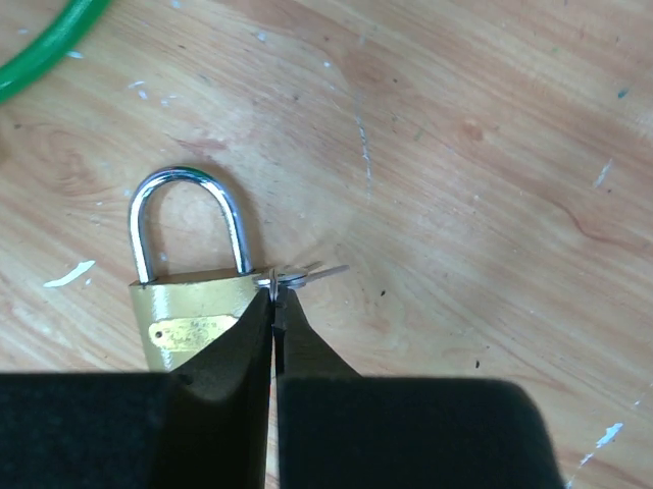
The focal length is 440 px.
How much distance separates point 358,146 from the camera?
182 millimetres

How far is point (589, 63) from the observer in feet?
0.54

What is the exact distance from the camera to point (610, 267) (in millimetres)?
181

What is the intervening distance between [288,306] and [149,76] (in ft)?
0.42

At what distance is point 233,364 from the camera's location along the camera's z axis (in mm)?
82

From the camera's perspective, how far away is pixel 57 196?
0.673ft

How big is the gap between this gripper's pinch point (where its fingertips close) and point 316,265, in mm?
50

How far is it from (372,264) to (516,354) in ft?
0.24

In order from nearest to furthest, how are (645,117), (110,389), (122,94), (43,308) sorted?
(110,389), (645,117), (122,94), (43,308)

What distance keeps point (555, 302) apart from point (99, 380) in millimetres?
191

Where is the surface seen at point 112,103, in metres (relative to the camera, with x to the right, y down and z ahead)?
(-0.097, -0.064, 0.191)

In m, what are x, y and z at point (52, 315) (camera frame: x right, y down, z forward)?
(-0.145, 0.038, 0.222)

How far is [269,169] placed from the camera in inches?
7.44

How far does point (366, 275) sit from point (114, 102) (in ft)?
0.45

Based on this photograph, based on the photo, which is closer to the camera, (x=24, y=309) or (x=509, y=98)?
(x=509, y=98)

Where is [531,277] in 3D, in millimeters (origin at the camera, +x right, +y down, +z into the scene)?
(84, 14, 186)

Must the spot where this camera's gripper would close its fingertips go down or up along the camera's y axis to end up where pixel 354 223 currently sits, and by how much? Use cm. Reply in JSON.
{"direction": "up", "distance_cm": 2.8}

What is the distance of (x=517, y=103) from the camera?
171 millimetres

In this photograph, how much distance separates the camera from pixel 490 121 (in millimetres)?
174

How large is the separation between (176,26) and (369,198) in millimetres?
109

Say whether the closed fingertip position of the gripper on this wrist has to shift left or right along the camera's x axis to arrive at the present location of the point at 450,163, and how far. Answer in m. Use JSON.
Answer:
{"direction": "right", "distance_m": 0.066}

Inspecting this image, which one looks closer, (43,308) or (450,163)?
(450,163)

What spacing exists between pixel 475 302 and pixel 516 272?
0.02 meters

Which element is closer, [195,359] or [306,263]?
[195,359]

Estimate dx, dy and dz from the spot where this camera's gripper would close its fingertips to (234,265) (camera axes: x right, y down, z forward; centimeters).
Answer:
(-2.7, -0.9, 5.4)

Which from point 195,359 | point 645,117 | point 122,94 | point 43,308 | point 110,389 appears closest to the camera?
point 110,389

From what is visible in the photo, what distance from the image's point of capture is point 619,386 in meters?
0.19
